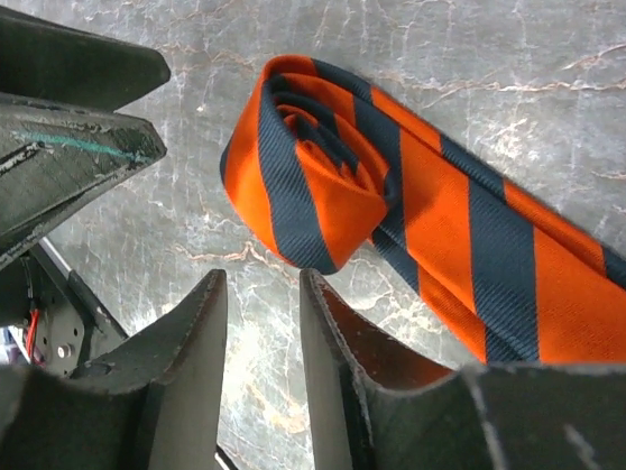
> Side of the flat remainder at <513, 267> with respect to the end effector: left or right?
right
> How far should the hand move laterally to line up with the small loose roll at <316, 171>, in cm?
right: 1.7 centimetres
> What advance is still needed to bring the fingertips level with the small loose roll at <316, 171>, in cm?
roughly 2.9 centimetres
